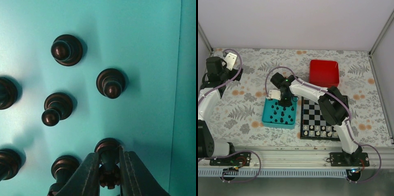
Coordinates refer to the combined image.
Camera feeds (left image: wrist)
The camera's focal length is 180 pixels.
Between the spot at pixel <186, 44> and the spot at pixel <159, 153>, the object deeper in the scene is the spot at pixel <159, 153>.
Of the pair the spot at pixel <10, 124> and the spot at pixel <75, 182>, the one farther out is the spot at pixel <10, 124>.
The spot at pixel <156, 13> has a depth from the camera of 8.8 cm.
